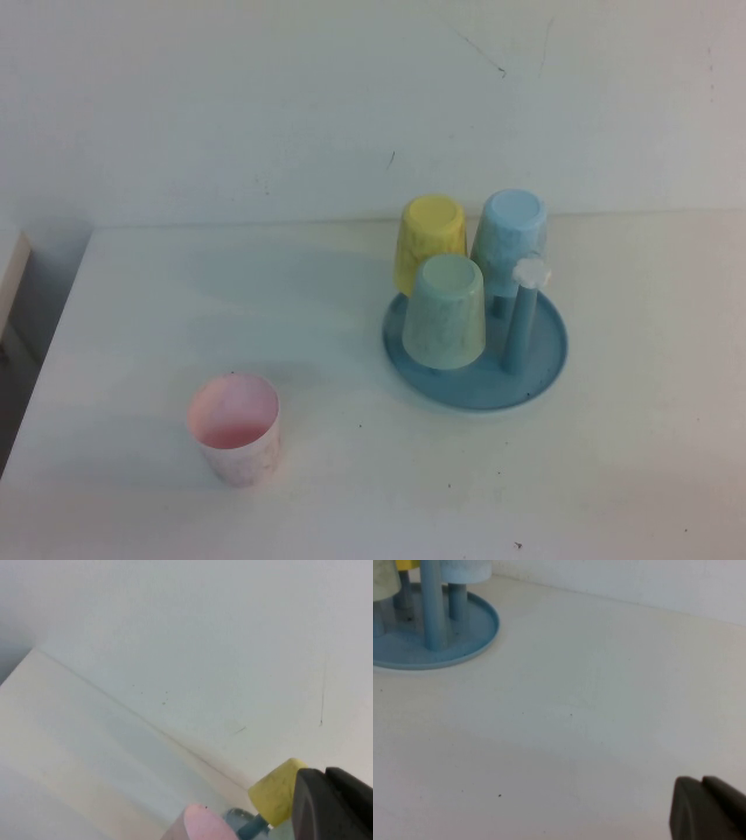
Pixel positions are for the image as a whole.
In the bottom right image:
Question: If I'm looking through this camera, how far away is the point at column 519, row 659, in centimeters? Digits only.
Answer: 41

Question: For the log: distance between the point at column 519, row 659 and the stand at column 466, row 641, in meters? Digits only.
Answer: 0.07

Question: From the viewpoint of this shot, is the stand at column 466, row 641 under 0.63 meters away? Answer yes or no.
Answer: yes

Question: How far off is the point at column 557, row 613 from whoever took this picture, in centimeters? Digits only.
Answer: 51

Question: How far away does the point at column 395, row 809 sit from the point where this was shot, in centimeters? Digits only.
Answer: 25

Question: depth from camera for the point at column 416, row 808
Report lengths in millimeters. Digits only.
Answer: 251

